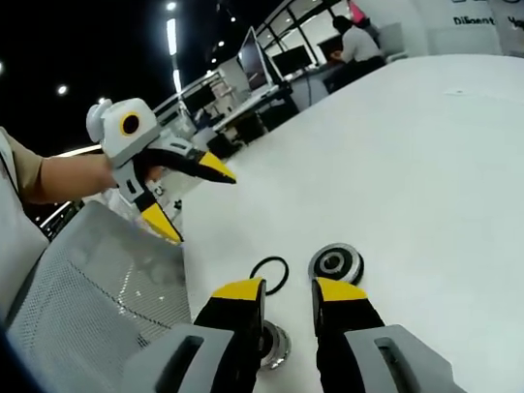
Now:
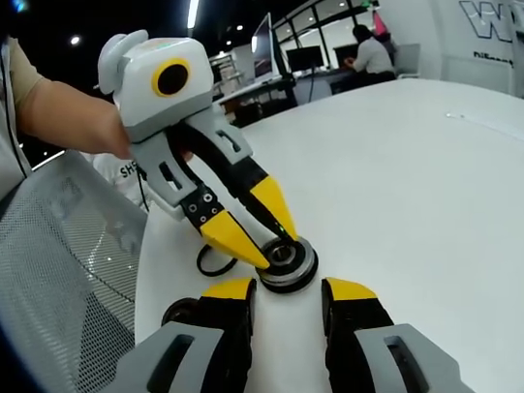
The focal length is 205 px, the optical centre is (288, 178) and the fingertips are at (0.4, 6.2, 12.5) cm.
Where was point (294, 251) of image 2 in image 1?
[342, 258]
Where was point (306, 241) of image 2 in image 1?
[353, 246]
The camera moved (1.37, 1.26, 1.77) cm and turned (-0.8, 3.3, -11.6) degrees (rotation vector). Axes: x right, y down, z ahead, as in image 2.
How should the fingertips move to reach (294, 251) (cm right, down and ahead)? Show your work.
Match in image 1: (342, 258)
Lens distortion: too large to triangulate
Estimated depth ≈ 13.2 cm
Right of the camera ≈ 0.4 cm
Down from the camera ≈ 4.9 cm
From the fingertips = (right, down, depth) - fingertips = (0.4, 4.9, 13.2) - (0.4, 6.2, 12.5) = (0.0, -1.3, 0.7) cm
Between the fingers? maybe
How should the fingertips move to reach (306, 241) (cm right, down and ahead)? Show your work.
Match in image 1: (353, 246)
Lens distortion: too large to triangulate
Estimated depth ≈ 13.9 cm
Right of the camera = (x - centre x) × depth / focal length = (306 - 288) × 13.9 / 205 = 1.2 cm
Down from the camera = (y - centre y) × depth / focal length = (241 - 178) × 13.9 / 205 = 4.3 cm
From the fingertips = (right, down, depth) - fingertips = (1.2, 4.3, 13.9) - (0.4, 6.2, 12.5) = (0.8, -1.9, 1.4) cm
Between the fingers? maybe
